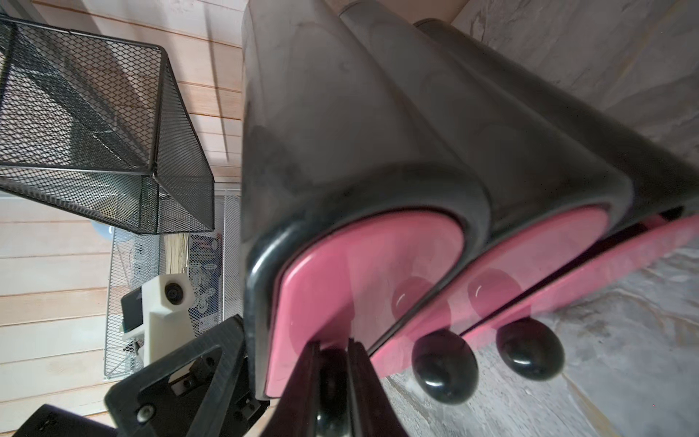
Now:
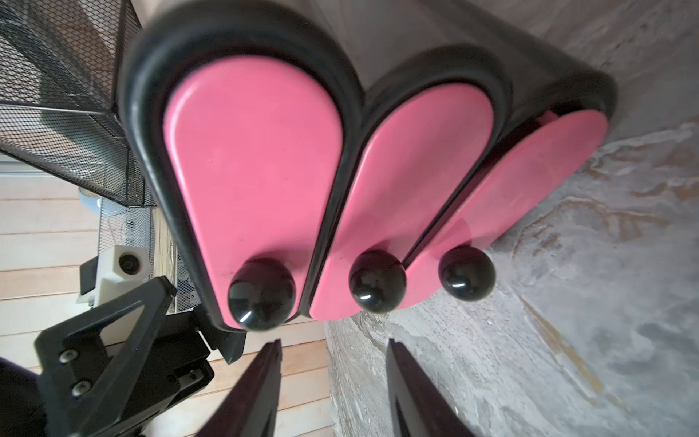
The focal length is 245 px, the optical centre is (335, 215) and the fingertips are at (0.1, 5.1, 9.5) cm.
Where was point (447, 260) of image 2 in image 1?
[508, 333]
